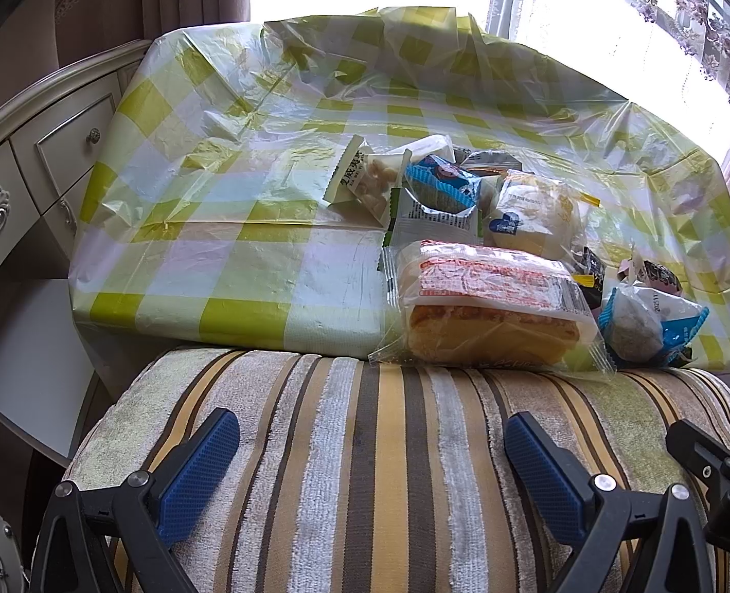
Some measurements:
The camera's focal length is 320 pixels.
How far from the camera would you say the cake pack at (486, 306) is?
A) 13.9 cm B) 29.8 cm
A
Is pixel (481, 454) less than 7 cm from the camera?
A) No B) Yes
A
Depth reading at pixel (560, 204)?
A) 87.2 cm B) 54.0 cm C) 20.7 cm D) 33.5 cm
C
From the viewpoint of this shot, is the striped cushion at (378, 481) under 4 cm away?
A) Yes B) No
B
what's the gap in depth from pixel (379, 581) to pixel (335, 197)
A) 89.4 cm B) 41.1 cm C) 18.9 cm
C
